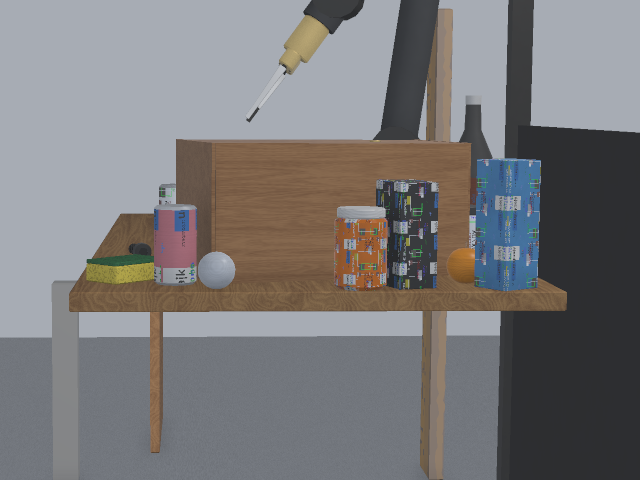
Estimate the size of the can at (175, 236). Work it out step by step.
Real size: about 12.5 cm
Edges: (175, 204), (175, 285)
Size in the image = 285 - 204 = 81 px
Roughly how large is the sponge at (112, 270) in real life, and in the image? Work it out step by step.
Real size: about 10.4 cm
Edges: (86, 273), (153, 266)
Size in the image = sqrt((153 - 86)^2 + (273 - 266)^2) = 67 px
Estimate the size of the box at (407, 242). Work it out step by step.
Real size: about 16.7 cm
Edges: (407, 179), (407, 288)
Size in the image = 288 - 179 = 109 px
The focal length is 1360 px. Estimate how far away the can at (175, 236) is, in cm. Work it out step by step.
Distance from the camera = focal length * real size / size in the image = 1360 * 12.5 / 81 = 209.9 cm
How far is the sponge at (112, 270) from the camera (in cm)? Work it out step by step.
Distance from the camera = focal length * real size / size in the image = 1360 * 10.4 / 67 = 211.1 cm
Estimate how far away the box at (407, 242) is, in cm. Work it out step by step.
Distance from the camera = focal length * real size / size in the image = 1360 * 16.7 / 109 = 208.4 cm
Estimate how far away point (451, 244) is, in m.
2.260
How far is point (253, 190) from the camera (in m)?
2.124
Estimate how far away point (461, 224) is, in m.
2.263
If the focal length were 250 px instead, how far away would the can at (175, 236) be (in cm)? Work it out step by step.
Distance from the camera = focal length * real size / size in the image = 250 * 12.5 / 81 = 38.6 cm
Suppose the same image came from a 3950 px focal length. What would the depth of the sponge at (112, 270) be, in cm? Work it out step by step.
Distance from the camera = focal length * real size / size in the image = 3950 * 10.4 / 67 = 613.1 cm
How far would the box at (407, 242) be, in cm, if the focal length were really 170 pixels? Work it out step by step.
Distance from the camera = focal length * real size / size in the image = 170 * 16.7 / 109 = 26.0 cm
